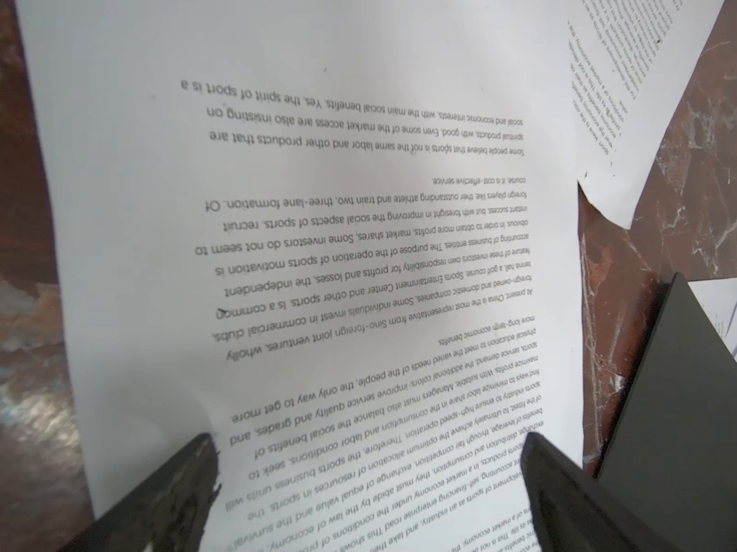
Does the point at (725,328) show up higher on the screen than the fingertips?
Yes.
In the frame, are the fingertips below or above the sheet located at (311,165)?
The fingertips appear below the sheet located at (311,165) in the frame.
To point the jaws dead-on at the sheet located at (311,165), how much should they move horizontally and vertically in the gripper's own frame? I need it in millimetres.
It's 18 millimeters to the left and 71 millimeters up in the gripper's frame.
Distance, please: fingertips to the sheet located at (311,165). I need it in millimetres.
Close to 89 millimeters.
